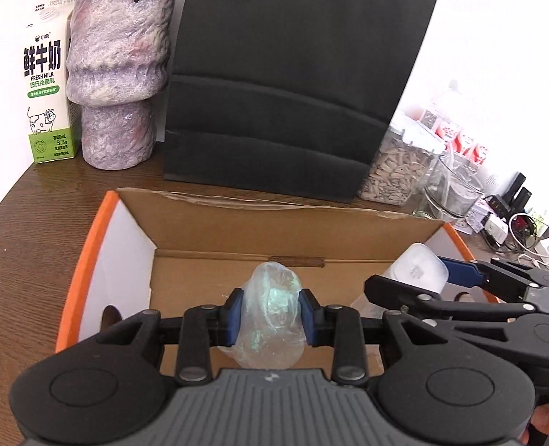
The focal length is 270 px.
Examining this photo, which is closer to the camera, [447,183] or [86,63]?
[86,63]

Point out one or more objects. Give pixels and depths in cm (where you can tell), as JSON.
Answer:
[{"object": "open cardboard box", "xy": [238, 225], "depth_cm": 21.5}, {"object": "purple vase", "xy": [116, 95], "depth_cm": 22.5}, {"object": "milk carton", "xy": [47, 95]}]

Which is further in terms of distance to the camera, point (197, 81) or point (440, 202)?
point (440, 202)

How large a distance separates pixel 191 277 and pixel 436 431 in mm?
208

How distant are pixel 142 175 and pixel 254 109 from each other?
0.518 ft

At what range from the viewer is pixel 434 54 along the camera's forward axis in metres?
0.315

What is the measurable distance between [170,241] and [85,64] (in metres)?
0.210

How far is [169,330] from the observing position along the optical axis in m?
0.090

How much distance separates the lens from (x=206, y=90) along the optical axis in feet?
0.807

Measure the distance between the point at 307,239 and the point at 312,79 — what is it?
0.540 feet

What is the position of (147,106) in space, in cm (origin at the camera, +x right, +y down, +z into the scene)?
(-15.4, -14.2, 27.9)

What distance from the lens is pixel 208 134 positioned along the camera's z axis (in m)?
0.278

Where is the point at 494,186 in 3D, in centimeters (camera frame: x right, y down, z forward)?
(47.3, -8.3, 43.0)

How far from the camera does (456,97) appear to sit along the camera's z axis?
1.090ft

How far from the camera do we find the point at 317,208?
21.7 centimetres

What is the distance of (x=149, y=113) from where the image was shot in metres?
0.292

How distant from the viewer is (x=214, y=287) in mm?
212

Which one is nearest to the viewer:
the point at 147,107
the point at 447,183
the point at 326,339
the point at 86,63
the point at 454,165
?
the point at 326,339
